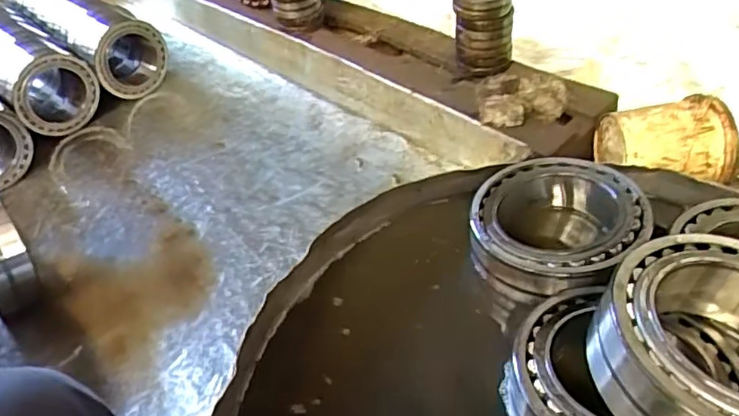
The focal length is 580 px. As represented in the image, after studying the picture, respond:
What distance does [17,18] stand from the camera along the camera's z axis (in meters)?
1.179

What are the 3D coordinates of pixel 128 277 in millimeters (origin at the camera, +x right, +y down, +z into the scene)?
(-363, 105, 866)

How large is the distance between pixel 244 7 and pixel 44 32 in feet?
1.401

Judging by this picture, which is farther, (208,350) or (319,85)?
(319,85)

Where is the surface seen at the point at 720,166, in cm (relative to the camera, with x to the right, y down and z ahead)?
(56.0, -6.7, 92.0)

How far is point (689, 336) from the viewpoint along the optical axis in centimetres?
45.5

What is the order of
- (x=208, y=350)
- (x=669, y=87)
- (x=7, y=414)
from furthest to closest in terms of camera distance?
1. (x=669, y=87)
2. (x=208, y=350)
3. (x=7, y=414)

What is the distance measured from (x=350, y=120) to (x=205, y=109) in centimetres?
29.4

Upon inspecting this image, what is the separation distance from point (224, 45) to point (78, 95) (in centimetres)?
31.3

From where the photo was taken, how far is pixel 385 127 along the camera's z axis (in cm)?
103.3

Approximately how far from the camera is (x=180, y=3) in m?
1.271

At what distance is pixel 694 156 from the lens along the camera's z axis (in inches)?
35.76

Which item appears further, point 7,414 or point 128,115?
point 128,115

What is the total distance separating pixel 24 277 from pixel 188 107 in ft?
1.621

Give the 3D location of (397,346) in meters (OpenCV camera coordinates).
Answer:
(0.025, 0.121, 0.507)

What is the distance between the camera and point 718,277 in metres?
0.408

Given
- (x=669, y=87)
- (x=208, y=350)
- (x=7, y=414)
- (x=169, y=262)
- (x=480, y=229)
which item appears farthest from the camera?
(x=669, y=87)

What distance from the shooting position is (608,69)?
1357 mm

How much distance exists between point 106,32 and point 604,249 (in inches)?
40.98

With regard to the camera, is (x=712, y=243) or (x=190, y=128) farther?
(x=190, y=128)

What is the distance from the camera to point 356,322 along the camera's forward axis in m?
0.528

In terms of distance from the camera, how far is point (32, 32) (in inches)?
44.17

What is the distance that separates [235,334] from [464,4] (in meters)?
0.724
